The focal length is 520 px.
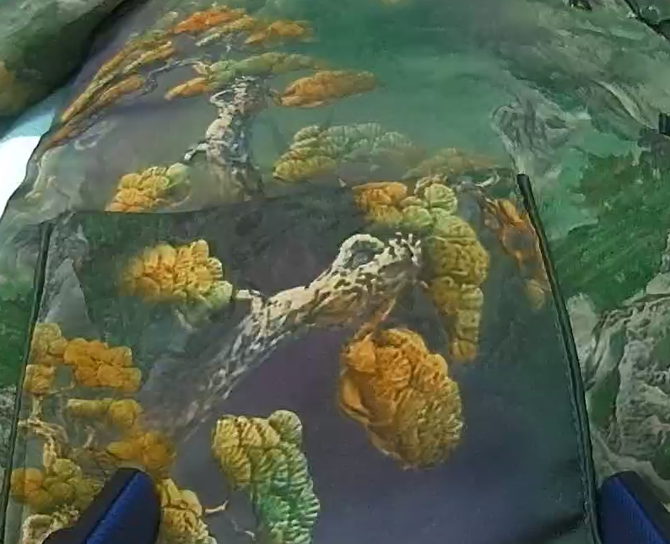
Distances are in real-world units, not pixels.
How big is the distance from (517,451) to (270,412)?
0.169 ft

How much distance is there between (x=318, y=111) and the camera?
158 millimetres

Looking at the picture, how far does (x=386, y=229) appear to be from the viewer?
0.127 meters

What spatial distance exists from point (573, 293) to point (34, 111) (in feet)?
0.809

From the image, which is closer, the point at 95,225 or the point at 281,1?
the point at 95,225

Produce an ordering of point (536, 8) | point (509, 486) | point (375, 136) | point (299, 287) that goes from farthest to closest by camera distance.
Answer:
point (536, 8)
point (375, 136)
point (299, 287)
point (509, 486)

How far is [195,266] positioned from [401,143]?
0.217 feet

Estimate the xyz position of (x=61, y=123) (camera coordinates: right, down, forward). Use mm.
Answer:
(-112, -63, 188)

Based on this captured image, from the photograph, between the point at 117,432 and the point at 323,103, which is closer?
the point at 117,432

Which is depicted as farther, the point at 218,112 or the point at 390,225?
the point at 218,112

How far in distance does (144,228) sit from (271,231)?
37 millimetres

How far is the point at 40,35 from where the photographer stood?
0.205m

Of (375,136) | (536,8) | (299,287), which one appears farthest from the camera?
(536,8)

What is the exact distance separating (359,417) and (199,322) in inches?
1.75

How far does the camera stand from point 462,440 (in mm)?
98

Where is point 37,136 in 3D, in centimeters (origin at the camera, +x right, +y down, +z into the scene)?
(-13.7, -6.5, 20.8)

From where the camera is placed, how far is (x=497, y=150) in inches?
5.60

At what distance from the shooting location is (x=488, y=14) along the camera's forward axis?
19.1cm

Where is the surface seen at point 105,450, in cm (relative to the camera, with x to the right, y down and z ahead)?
(-5.4, 4.0, 10.8)

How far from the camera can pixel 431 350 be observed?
0.357 ft

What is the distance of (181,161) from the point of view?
0.494 ft

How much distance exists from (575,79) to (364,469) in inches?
5.75

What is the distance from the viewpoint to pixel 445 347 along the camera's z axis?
10.9 centimetres
